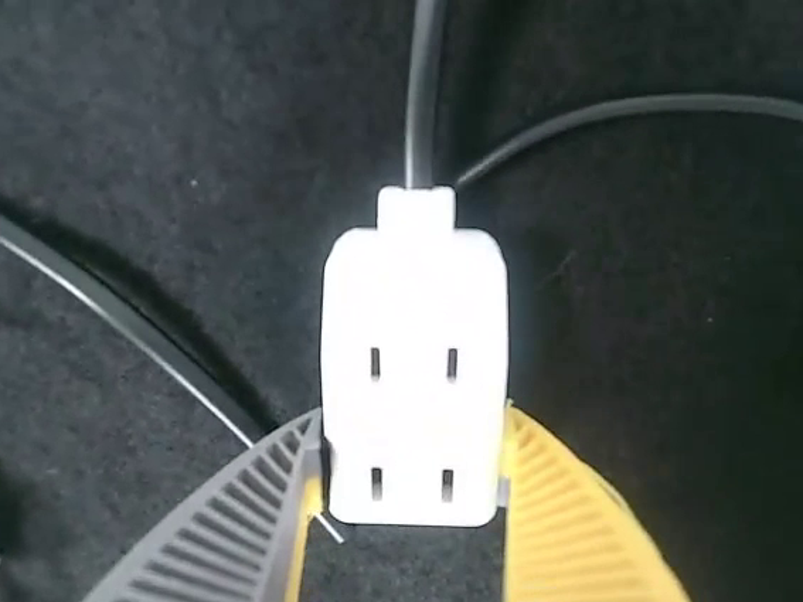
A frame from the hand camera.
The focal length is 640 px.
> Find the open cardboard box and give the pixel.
no open cardboard box in view
